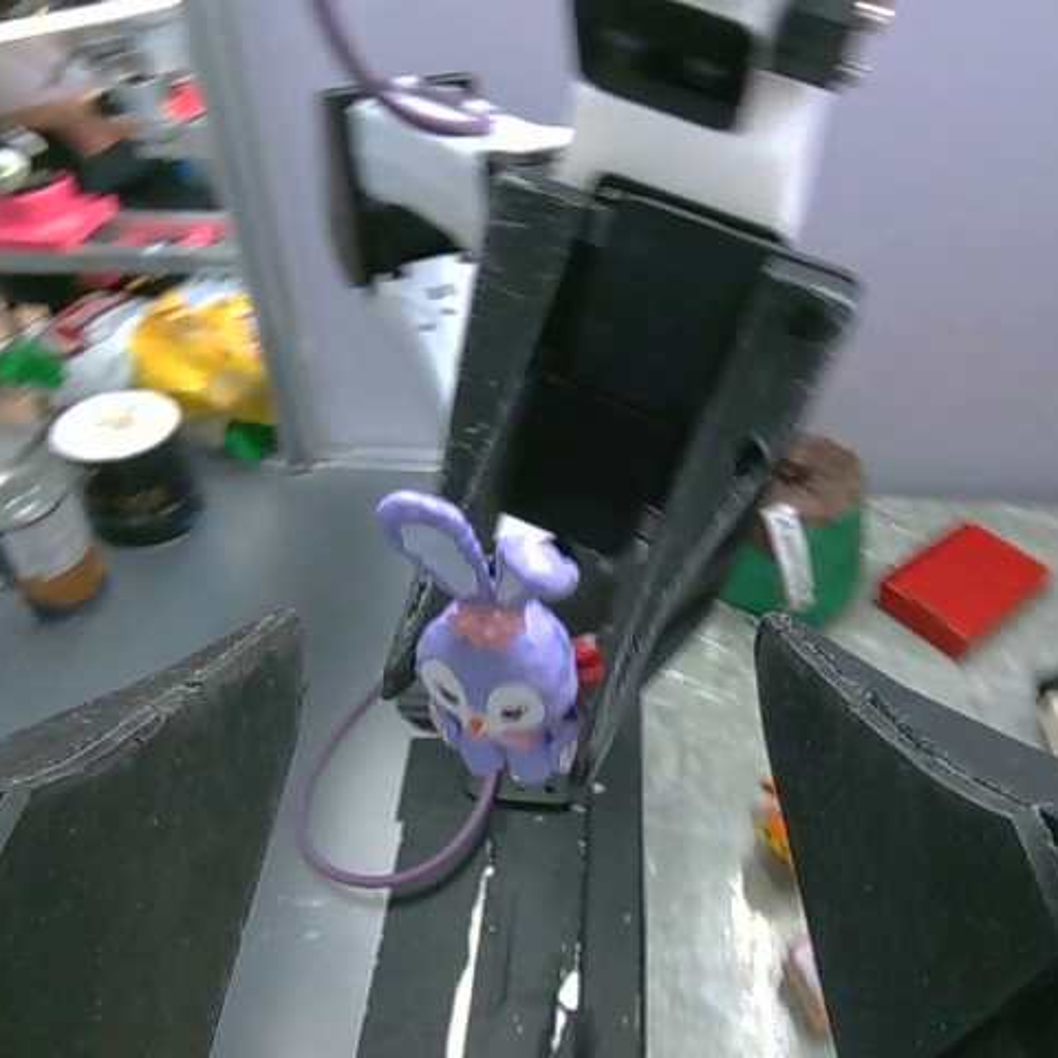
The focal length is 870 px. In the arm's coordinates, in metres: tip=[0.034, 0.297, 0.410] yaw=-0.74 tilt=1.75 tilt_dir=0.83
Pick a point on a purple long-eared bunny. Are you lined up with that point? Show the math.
Purple long-eared bunny: pixel (494, 660)
Where the gripper would land if lowered straight down: below the picture
Error right in the picture ~ -0.007 m
Error up in the picture ~ 0.008 m
Picture right, in the arm's axes = (cos(yaw), sin(yaw)) = (cos(-0.74), sin(-0.74)) = (0.738, -0.674)
Picture up, in the arm's axes = (-sin(yaw), cos(yaw)) = (0.674, 0.738)
Move = error right * picture right + error up * picture up = -0.007 * (0.738, -0.674) + 0.008 * (0.674, 0.738) = (0.000, 0.011) m
Target = tip + move = (0.034, 0.297) + (0.000, 0.011) = (0.034, 0.308) m
Length of the move = sqrt(0.000**2 + 0.011**2) = 0.011 m
Lined up (within 0.02 m)? 0.011 < 0.02, so yes
